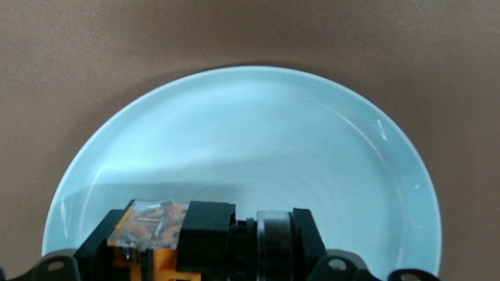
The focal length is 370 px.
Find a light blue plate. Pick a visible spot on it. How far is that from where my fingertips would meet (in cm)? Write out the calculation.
Where the fingertips would meet: pixel (208, 237), depth ≈ 16.4 cm
Light blue plate: pixel (255, 138), depth ≈ 17.5 cm
Ahead = object depth - fingertip depth = 17.5 - 16.4 = 1.1 cm
Right of the fingertips ≈ 2.1 cm
Down from the fingertips ≈ -4.3 cm
Distance = sqrt(ahead^2 + right^2 + down^2) = sqrt(1.1^2 + 2.1^2 + (-4.3)^2) = 4.9 cm
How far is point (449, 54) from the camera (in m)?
0.18
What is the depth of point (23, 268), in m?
0.18
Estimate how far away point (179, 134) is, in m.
0.17
